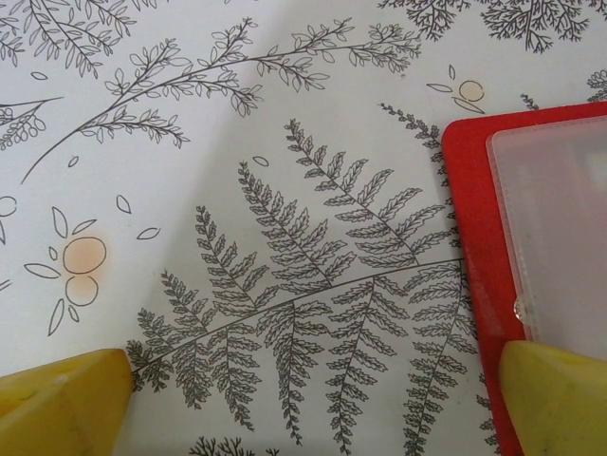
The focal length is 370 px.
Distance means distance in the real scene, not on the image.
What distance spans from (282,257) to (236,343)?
26 millimetres

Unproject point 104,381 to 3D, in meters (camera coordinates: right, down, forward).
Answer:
(-0.046, 0.035, 0.084)

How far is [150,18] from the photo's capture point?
0.404ft

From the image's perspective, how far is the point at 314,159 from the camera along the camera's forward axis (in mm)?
110

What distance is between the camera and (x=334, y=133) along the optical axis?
11.2 cm

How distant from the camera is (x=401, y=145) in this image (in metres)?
0.110

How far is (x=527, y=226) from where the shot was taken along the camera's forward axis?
0.329ft

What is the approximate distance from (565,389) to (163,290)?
0.097 m

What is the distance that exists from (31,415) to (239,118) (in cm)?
8.8

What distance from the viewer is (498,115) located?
10.5 cm

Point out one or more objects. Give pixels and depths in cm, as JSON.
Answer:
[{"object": "wallet", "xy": [469, 237], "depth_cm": 10.0}, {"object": "leaf-printed cloth", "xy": [285, 237], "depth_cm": 10.6}]

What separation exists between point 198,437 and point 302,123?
0.302 feet

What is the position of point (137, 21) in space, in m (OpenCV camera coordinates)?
(-0.057, -0.070, 0.123)

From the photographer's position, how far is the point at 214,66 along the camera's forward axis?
11.8cm

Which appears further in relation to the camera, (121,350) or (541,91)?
(541,91)

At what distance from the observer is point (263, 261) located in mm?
105
